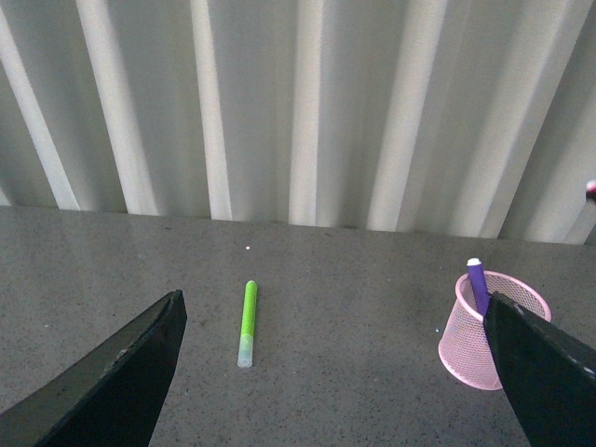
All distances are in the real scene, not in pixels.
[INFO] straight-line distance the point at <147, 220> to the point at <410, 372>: 50.8 cm.
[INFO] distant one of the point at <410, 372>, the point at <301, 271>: The point at <301, 271>.
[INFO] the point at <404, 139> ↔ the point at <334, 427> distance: 41.7 cm.
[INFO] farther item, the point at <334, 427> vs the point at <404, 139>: The point at <404, 139>.
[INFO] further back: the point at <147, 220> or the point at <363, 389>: The point at <147, 220>.
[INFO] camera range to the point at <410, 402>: 38.2 cm.
